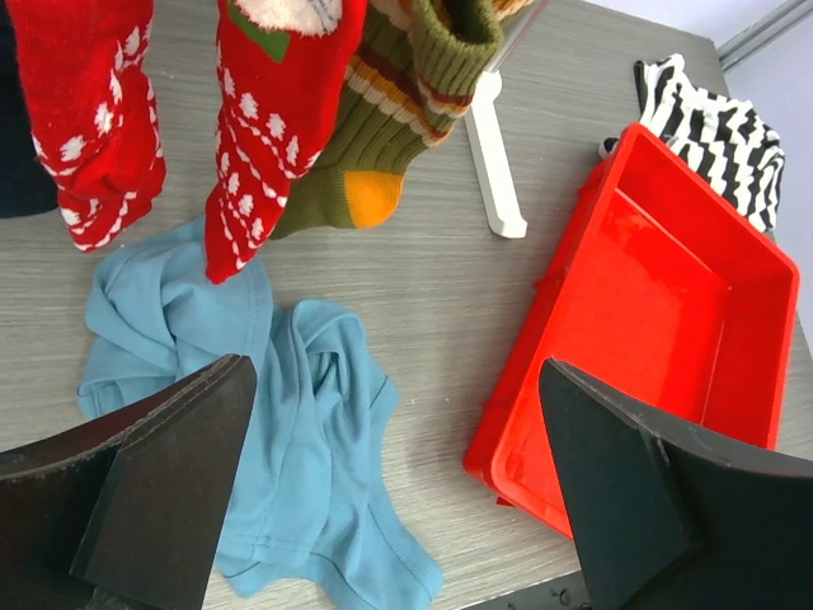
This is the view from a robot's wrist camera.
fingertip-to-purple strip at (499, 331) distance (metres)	No purple strip in this image
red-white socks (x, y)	(273, 115)
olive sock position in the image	(407, 115)
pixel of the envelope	No envelope visible
